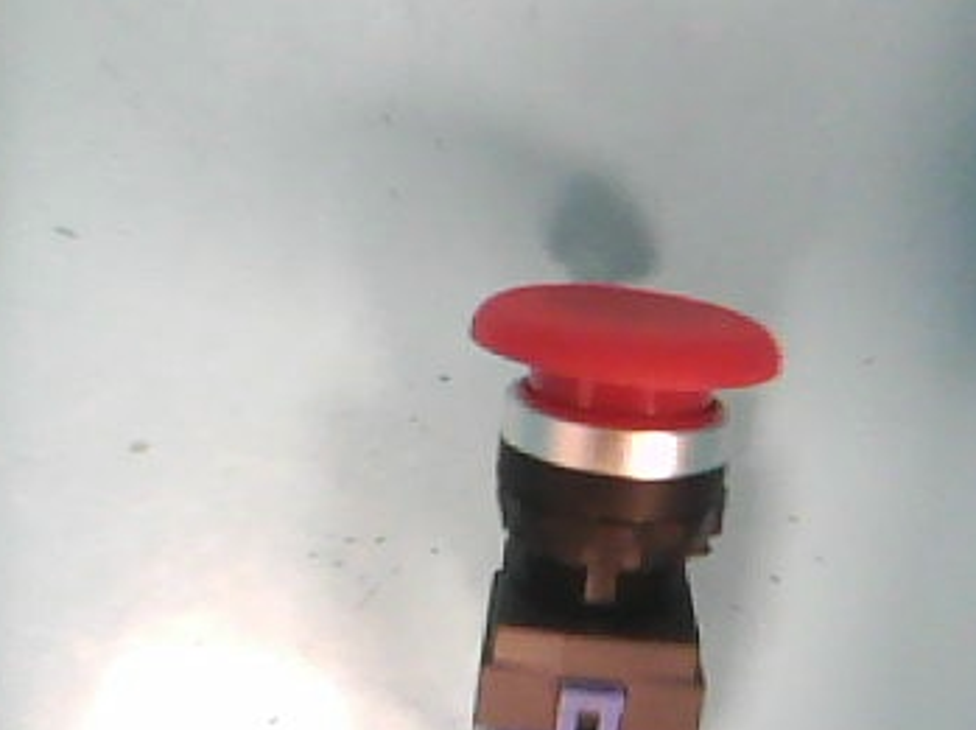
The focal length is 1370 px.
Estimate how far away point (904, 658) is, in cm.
21.1
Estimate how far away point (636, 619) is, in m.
0.171
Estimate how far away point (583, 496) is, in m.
0.165
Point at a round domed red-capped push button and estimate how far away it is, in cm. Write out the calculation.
Location: (633, 356)
Opposite edges: (480, 343), (778, 368)
Span in pixels = √((778 − 480)² + (368 − 343)²) = 299 px
True span ≈ 3.5 cm
Distance from the camera = focal length × true span / span in pixels = 1370 × 3.5 / 299 = 16.0 cm
